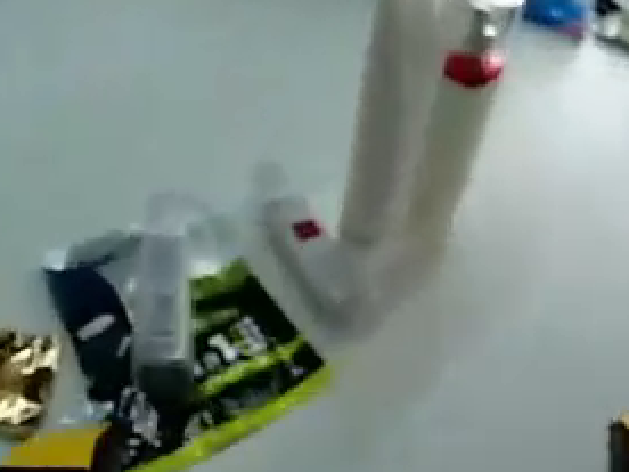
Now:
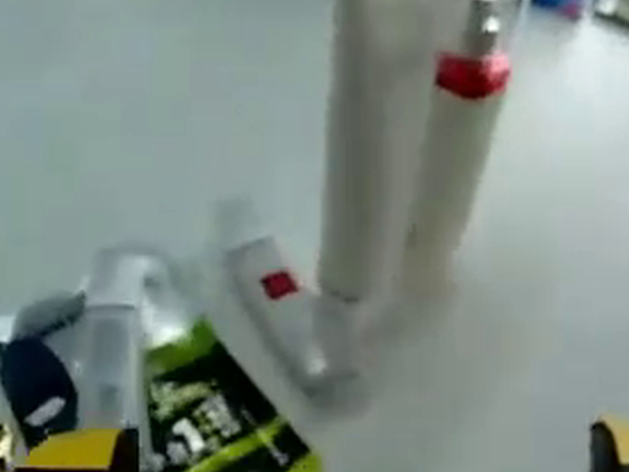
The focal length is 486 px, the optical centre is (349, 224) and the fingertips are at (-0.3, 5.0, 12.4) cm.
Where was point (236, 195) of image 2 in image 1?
[270, 160]
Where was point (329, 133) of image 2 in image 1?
[359, 115]
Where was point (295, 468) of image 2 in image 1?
[311, 377]
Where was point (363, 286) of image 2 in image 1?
[378, 232]
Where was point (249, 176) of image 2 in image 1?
[280, 150]
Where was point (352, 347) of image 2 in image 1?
[366, 283]
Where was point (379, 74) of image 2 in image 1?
[405, 70]
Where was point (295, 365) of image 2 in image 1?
[317, 295]
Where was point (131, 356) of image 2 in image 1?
[181, 277]
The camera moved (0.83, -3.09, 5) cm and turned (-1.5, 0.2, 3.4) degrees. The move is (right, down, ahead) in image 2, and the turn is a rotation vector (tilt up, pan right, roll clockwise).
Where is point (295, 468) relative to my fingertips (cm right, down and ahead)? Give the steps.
In image 1: (311, 377)
Lens distortion: too large to triangulate
Estimated depth ≈ 18.5 cm
Right of the camera ≈ -2.3 cm
Down from the camera ≈ 10.3 cm
Offset = (right, down, depth) - fingertips = (-2.3, 10.3, 18.5) - (-0.3, 5.0, 12.4) = (-2.0, 5.3, 6.1) cm
Between the fingers? no
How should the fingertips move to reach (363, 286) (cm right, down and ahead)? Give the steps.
In image 1: (378, 232)
Lens distortion: small
Without the rotation = (378, 232) rotated by (1.5, -0.2, -3.4) degrees = (376, 218)
Disparity in y = 218 - 286 = -68 px
Pixels from centre = 218 - 224 = -6 px
Depth = (focal length * move down - pixels from centre * move ahead) / disparity = (486 * (-3.09) - (-6) * 5) / (-68) = (-1501.74 - (-30)) / (-68) = -1471.74 / (-68) = 21.6 cm
Right of the camera = (x - centre x) * depth / focal length = (363 - 349) * 21.6 / 486 = 0.6 cm
Down from the camera = (y - centre y) * depth / focal length = (286 - 224) * 21.6 / 486 = 2.8 cm
Offset = (right, down, depth) - fingertips = (0.6, 2.8, 21.6) - (-0.3, 5.0, 12.4) = (0.9, -2.2, 9.2) cm
Between the fingers? no
